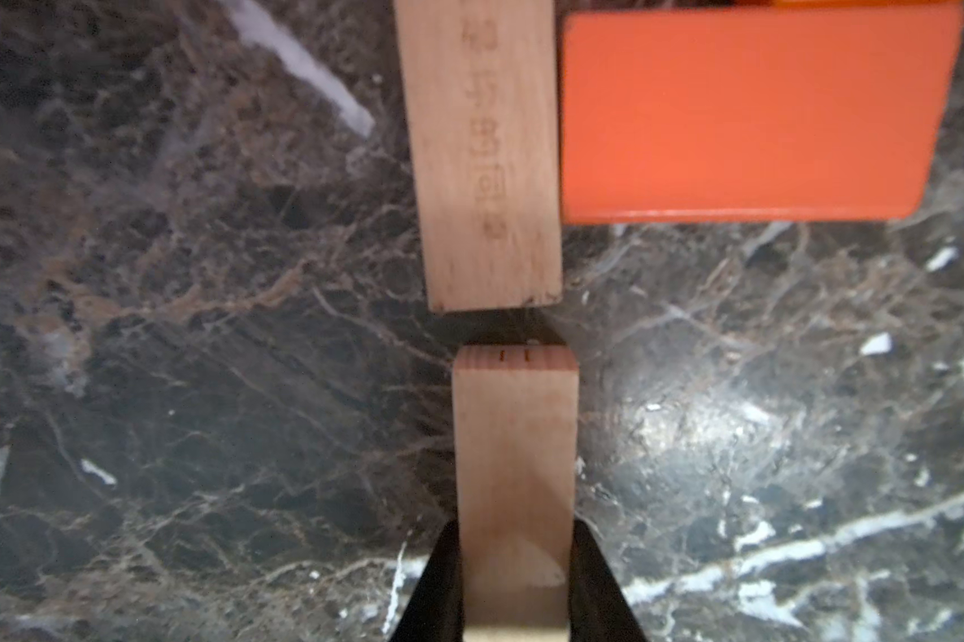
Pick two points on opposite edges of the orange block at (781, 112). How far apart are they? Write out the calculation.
Physical size: about 6.0 cm
Edge pixels: (563, 116), (942, 110)
Apparent size = sqrt((942 - 563)^2 + (116 - 110)^2) = 379 px
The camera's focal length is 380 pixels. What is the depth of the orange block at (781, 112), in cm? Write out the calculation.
Distance from the camera = focal length * physical size / apparent size = 380 * 6.0 / 379 = 6.0 cm
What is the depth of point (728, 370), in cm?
8.7
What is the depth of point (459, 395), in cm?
7.5
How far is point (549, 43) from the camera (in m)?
0.060
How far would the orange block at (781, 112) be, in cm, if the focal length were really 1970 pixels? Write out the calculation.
Distance from the camera = focal length * physical size / apparent size = 1970 * 6.0 / 379 = 31.2 cm
